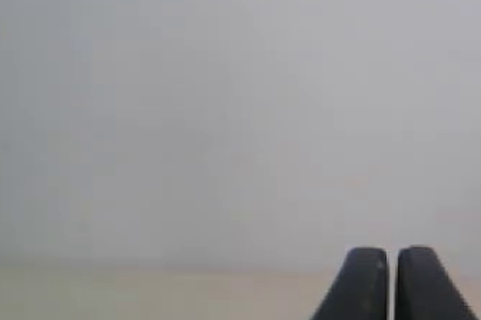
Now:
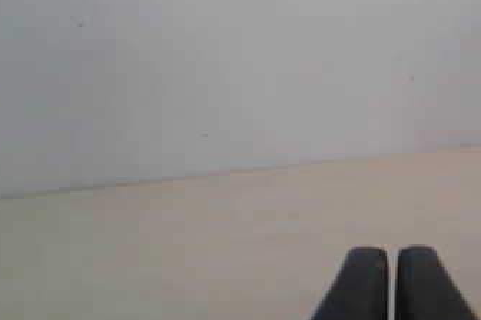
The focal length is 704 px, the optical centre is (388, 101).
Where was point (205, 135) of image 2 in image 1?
[310, 230]
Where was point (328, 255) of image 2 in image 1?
out of view
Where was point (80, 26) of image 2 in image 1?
[220, 120]
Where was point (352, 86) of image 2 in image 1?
[453, 205]
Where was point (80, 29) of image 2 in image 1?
[219, 123]
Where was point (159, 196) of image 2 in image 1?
[262, 283]
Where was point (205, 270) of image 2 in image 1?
out of view
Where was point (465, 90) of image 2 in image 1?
out of view
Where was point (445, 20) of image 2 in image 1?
out of view
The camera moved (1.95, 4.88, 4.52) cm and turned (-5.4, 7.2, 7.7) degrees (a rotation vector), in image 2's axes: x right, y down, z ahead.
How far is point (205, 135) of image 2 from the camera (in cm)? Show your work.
Same point in image 1: (310, 230)
Lens distortion: small
Without the rotation = (310, 230) rotated by (5.4, -7.2, -7.7) degrees = (234, 180)
Parallax in y = 180 - 135 = 45 px
Pixels from centre = 180 - 101 = 79 px
Depth = (focal length × move down - pixels from centre × move ahead) / parallax = (704 × 4.88 - 79 × 4.52) / 45 = (3435.52 - 357.08) / 45 = 3078.44 / 45 = 68.4 cm
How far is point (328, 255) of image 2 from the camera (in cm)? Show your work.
Same point in image 1: out of view, so can't triangulate
Depth by eye ≈ 55.0 cm
